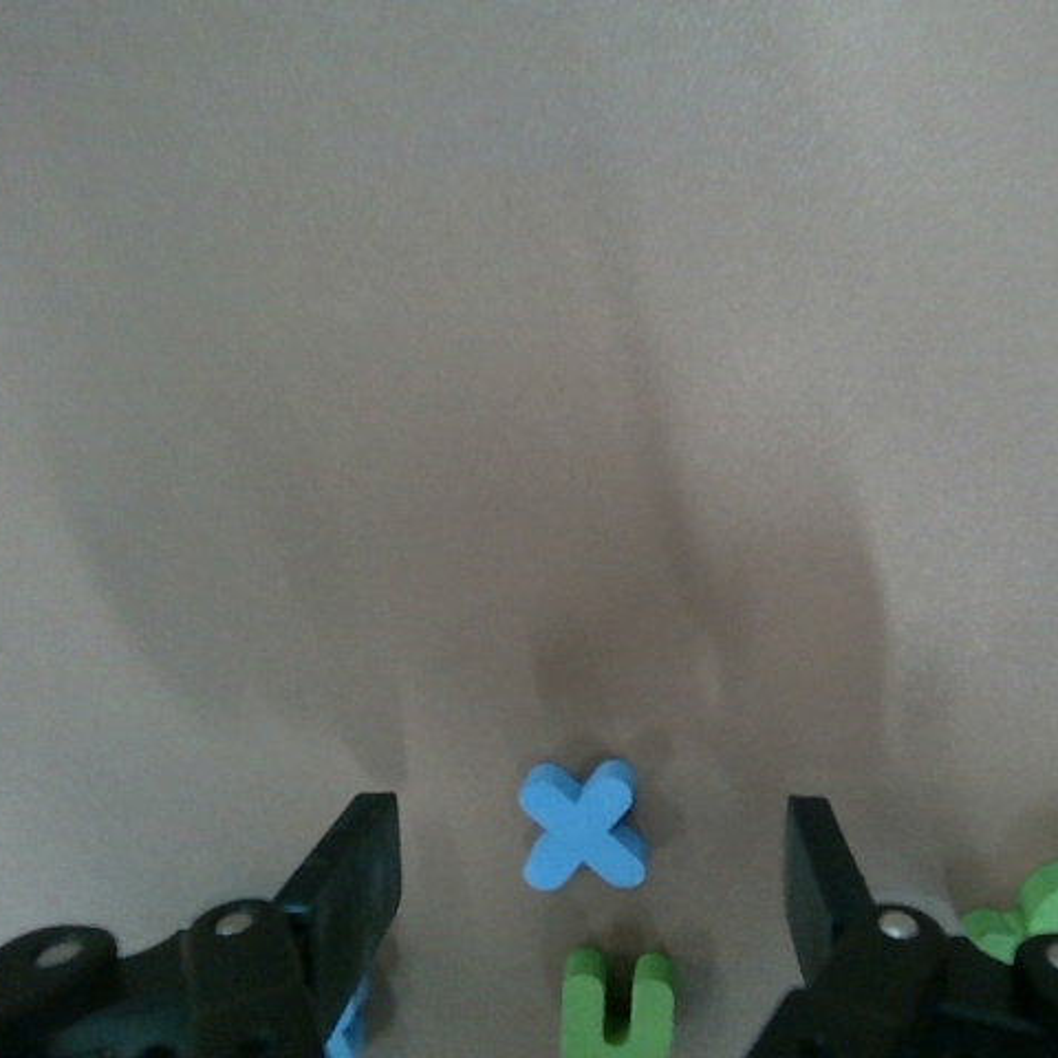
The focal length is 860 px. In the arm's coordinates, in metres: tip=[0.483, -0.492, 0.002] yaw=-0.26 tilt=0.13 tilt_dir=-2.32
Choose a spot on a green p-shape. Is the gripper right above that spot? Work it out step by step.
Green p-shape: pixel (585, 997)
Going straight down, the gripper lands at: (590, 859)
Error right in the picture ≈ -0.003 m
Error up in the picture ≈ -0.033 m
Picture right, in the arm's axes = (cos(yaw), sin(yaw)) = (cos(-0.26), sin(-0.26)) = (0.966, -0.257)
Picture up, in the arm's axes = (-sin(yaw), cos(yaw)) = (0.257, 0.966)
Move = error right * picture right + error up * picture up = -0.003 * (0.966, -0.257) + (-0.033) * (0.257, 0.966) = (-0.011, -0.031) m
New position = tip + move = (0.483, -0.492) + (-0.011, -0.031) = (0.472, -0.523) m
Distance to move = sqrt((-0.011)^2 + (-0.031)^2) = 0.033 m
Lined up (within 0.02 m)? 0.033 >= 0.02, so no
